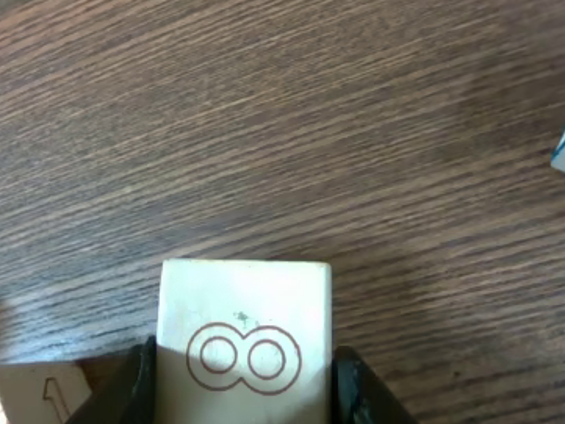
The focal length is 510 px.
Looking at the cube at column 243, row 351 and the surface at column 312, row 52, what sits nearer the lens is the cube at column 243, row 351.
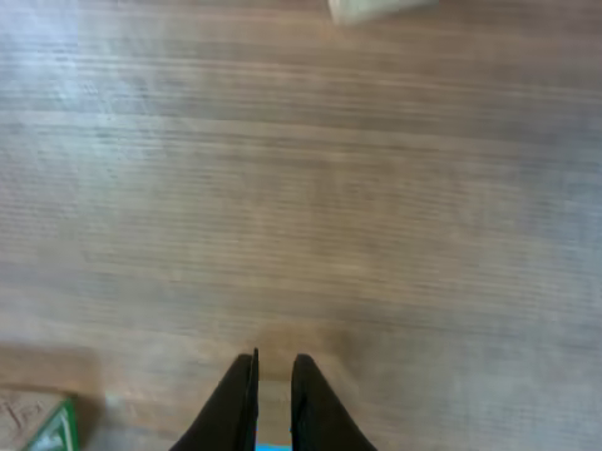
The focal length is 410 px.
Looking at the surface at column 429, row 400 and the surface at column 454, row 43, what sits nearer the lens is the surface at column 454, row 43.
